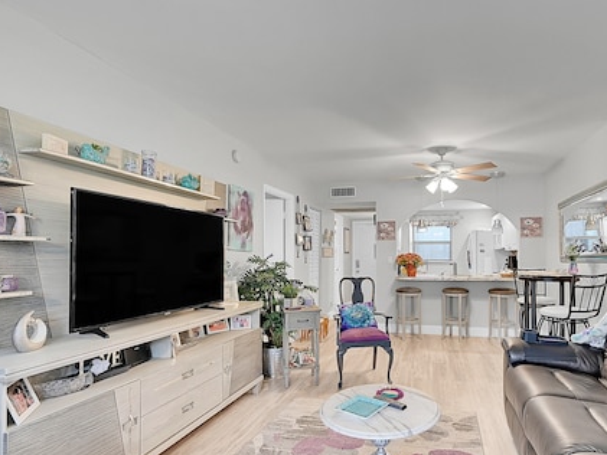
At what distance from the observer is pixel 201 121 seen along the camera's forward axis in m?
3.92

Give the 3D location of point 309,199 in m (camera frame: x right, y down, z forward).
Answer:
(0.14, -0.44, 6.64)

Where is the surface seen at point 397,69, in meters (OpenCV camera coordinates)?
(0.65, -1.07, 2.73)

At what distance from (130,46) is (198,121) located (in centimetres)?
121

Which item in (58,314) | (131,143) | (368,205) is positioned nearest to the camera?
(58,314)

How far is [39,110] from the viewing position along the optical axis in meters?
2.49

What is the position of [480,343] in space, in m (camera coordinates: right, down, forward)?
(2.52, 1.65, 5.31)

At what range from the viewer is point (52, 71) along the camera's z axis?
258 centimetres

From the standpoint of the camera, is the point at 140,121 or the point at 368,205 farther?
the point at 368,205

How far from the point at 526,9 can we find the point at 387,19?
0.72m

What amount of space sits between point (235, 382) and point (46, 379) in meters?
1.35

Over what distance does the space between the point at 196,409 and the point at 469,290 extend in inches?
181

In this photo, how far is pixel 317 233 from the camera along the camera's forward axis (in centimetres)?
711

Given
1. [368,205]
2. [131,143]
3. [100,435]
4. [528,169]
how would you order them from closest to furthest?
[100,435] → [131,143] → [528,169] → [368,205]

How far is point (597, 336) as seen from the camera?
2.46 m

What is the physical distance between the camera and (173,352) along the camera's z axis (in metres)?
2.78

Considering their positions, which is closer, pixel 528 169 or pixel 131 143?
pixel 131 143

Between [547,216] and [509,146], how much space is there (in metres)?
1.97

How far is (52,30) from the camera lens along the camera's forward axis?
257 cm

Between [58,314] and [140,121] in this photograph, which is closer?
[58,314]

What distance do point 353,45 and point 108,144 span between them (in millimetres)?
1718

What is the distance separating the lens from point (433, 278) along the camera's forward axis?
6018 mm

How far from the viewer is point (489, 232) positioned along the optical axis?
800 centimetres
